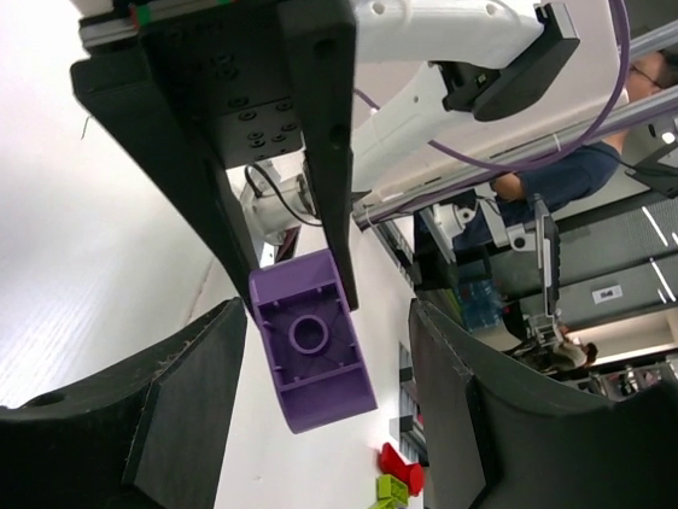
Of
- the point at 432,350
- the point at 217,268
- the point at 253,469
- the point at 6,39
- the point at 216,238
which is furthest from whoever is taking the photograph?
the point at 217,268

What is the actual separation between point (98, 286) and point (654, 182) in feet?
2.900

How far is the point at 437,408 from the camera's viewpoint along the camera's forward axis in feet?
0.334

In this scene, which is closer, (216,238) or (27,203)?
(216,238)

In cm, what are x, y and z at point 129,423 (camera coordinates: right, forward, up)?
(-3.2, 7.2, -2.6)

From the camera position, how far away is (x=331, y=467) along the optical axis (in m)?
0.627

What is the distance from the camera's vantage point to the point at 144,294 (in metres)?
0.453

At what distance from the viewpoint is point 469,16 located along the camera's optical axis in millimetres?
302

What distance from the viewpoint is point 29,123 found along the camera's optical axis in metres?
0.402

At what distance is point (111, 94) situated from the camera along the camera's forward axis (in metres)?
0.131

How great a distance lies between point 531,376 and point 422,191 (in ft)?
2.886

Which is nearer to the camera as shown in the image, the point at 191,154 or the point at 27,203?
the point at 191,154

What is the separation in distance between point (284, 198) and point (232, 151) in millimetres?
431

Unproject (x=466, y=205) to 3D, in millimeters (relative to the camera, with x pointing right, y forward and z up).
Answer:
(438, 1616, 168)

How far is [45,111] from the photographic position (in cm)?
42.0

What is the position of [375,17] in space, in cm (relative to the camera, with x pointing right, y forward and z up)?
(2.2, 27.8, 14.1)

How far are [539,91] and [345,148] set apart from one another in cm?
30.3

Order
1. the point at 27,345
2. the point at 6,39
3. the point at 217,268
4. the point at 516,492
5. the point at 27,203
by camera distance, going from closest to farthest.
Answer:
the point at 516,492
the point at 27,345
the point at 27,203
the point at 6,39
the point at 217,268

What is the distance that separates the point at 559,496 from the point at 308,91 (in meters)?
0.129

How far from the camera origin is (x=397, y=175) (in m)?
0.950

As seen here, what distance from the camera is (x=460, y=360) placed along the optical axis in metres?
0.092

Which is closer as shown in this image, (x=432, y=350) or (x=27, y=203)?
(x=432, y=350)

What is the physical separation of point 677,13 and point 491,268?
276.8 cm
